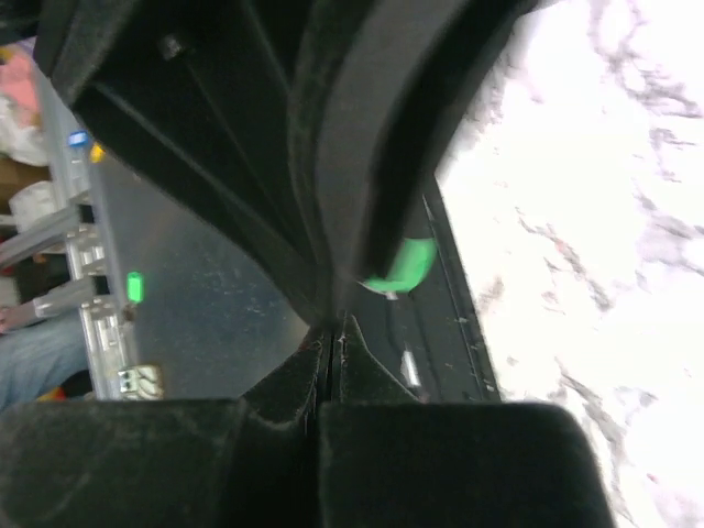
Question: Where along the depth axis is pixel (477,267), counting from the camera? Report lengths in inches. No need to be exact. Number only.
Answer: 17

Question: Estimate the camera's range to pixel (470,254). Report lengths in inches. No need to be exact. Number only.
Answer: 17

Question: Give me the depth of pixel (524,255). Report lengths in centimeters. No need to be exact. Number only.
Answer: 42

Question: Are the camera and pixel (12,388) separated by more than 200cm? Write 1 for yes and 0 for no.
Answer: 0

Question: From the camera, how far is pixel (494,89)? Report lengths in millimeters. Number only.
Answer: 430

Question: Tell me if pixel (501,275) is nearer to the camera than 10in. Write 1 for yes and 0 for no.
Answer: 0

